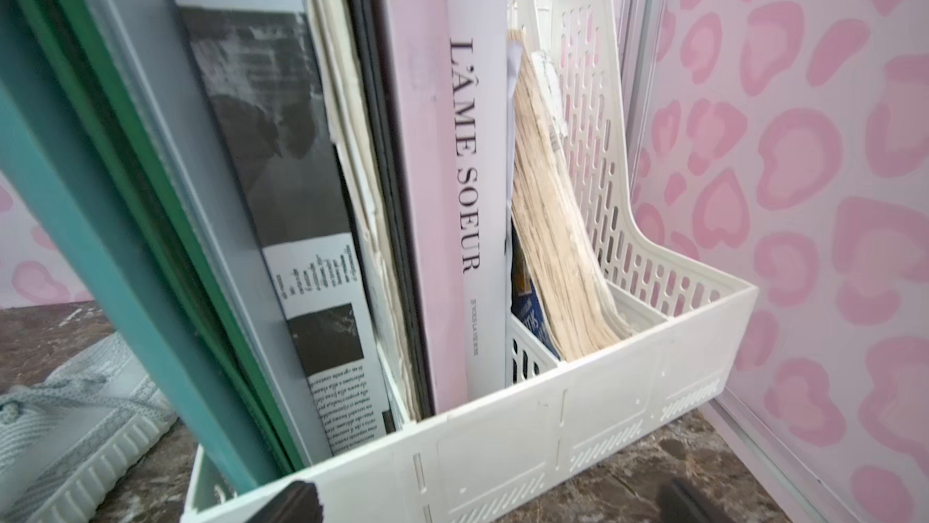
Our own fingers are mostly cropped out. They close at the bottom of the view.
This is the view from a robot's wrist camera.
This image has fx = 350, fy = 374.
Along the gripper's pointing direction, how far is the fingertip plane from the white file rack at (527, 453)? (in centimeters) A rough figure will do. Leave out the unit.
8

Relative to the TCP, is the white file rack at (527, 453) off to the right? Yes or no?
Yes.

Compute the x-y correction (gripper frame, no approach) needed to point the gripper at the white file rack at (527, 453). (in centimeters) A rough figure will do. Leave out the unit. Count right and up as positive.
[2, -7]

